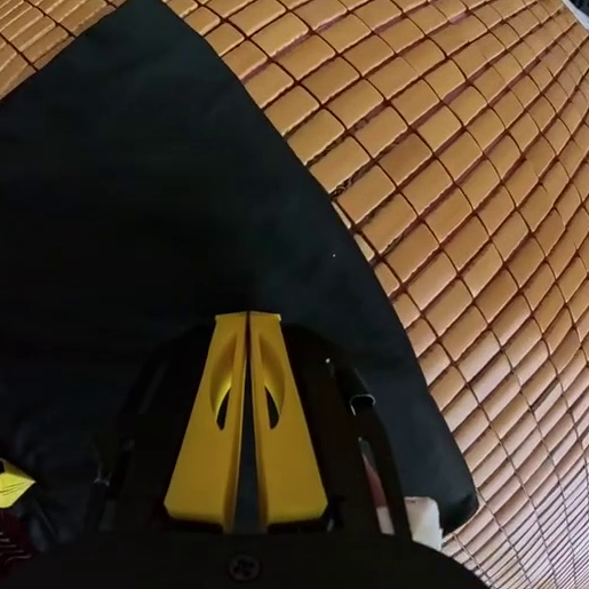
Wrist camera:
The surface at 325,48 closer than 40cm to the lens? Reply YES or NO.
YES
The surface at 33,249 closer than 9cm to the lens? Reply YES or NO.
NO
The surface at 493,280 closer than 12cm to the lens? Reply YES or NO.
NO
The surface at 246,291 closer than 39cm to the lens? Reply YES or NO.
YES
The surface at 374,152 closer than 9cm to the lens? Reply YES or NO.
NO
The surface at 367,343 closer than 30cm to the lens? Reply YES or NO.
YES
